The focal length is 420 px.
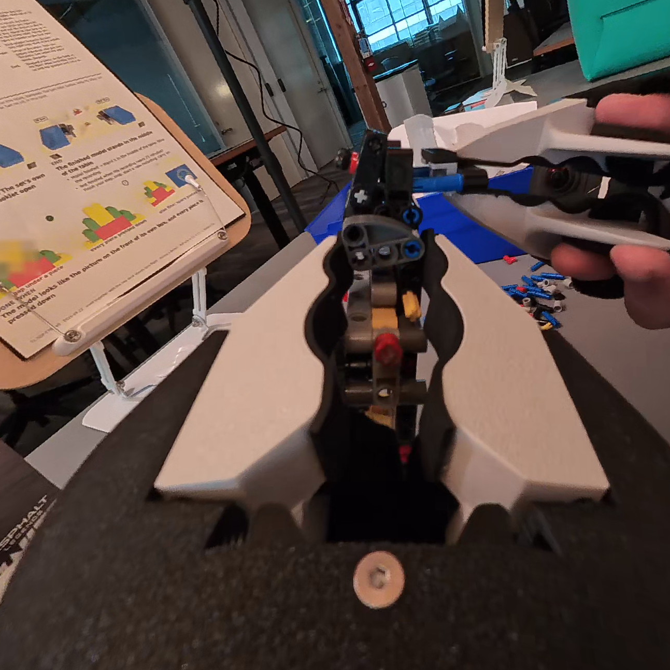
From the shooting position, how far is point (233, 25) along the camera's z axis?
4470 millimetres

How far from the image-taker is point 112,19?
3.717 m

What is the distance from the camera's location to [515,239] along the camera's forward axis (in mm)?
155

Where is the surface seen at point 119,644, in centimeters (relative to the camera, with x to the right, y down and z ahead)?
(-2.2, 3.2, 5.2)

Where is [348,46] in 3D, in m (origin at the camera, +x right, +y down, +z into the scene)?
(0.168, -2.920, 3.876)

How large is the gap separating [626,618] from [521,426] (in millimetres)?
30

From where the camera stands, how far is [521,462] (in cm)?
6.6

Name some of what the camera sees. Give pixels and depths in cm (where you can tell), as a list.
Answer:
- blue bin (454, 217)
- instruction sheet (24, 136): 45.9 cm
- grey table (632, 346): 28.6 cm
- partly built lego model (382, 276): 13.2 cm

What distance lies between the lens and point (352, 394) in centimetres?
12.8

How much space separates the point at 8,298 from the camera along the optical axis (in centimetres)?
42.1

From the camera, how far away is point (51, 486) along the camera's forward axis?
412 millimetres

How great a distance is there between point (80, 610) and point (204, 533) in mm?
15

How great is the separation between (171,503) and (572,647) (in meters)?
0.055

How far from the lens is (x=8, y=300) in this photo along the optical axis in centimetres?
42.1
